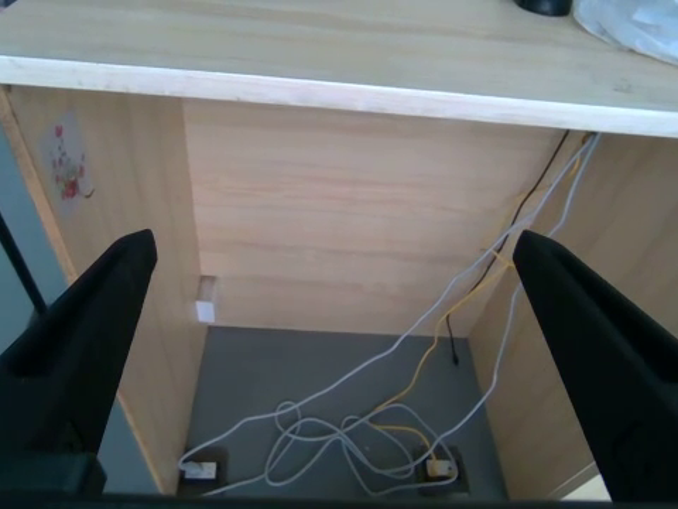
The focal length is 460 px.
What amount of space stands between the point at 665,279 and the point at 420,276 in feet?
1.783

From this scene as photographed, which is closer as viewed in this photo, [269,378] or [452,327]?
[269,378]

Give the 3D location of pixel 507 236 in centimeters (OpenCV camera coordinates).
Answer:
(38.4, -3.8, 112.5)

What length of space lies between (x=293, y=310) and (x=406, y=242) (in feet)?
1.193

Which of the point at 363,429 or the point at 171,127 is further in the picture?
the point at 363,429

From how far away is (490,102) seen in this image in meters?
0.344

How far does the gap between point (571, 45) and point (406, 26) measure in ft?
0.478

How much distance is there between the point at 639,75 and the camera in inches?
15.86

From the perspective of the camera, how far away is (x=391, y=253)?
1158 millimetres

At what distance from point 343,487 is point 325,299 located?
0.450 m

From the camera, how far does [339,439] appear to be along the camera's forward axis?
1.160 m

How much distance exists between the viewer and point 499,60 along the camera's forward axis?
0.393m

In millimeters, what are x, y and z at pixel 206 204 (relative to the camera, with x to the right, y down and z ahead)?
(-284, -105, 1013)

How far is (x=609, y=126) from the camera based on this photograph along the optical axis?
1.180 feet

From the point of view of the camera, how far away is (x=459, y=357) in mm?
1359

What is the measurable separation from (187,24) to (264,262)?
804mm

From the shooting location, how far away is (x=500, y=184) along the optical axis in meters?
1.027

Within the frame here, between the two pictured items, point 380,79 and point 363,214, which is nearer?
point 380,79

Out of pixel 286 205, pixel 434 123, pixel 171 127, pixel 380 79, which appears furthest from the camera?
pixel 286 205

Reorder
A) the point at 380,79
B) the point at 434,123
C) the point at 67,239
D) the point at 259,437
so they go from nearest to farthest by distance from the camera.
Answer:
1. the point at 380,79
2. the point at 67,239
3. the point at 434,123
4. the point at 259,437

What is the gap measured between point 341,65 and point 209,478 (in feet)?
3.276

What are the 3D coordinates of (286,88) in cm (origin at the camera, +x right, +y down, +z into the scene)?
(-3.7, -11.3, 32.9)

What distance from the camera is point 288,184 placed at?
3.273 ft
